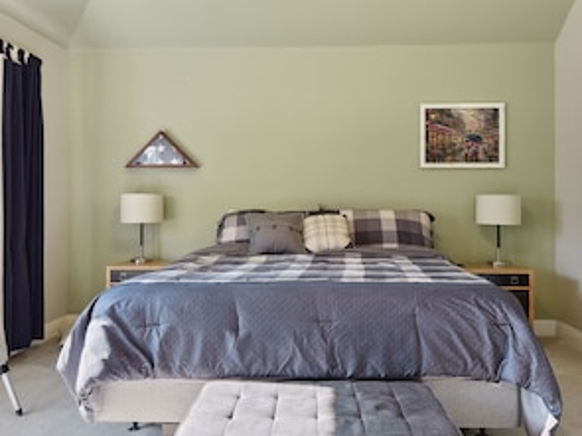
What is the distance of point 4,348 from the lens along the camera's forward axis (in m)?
3.16

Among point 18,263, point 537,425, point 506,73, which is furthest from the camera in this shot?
point 506,73

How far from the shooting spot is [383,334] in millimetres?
2031

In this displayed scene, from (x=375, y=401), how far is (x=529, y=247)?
9.49 ft

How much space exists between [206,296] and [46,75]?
2795 millimetres

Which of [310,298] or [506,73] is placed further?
[506,73]

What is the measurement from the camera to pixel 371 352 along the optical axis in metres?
2.02

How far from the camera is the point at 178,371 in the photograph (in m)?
2.06

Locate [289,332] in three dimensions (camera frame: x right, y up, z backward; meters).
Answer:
(-0.01, -0.47, -2.04)

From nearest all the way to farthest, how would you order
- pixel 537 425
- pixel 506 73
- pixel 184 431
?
pixel 184 431, pixel 537 425, pixel 506 73

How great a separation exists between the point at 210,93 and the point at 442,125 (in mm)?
2001

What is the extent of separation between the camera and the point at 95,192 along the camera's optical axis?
429 centimetres

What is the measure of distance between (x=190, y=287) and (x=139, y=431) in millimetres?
796

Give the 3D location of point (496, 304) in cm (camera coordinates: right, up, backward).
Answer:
(86, -36, -206)

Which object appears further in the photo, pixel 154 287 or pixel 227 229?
pixel 227 229

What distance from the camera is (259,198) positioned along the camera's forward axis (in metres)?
4.20

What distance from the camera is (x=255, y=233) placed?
3544 millimetres

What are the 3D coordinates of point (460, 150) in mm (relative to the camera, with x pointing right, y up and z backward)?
(1428, 572, -4063)

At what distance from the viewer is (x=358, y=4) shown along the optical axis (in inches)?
146

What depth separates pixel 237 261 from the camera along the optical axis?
122 inches

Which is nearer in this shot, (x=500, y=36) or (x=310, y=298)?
(x=310, y=298)

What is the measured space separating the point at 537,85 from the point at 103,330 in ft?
12.4

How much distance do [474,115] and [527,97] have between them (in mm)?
463
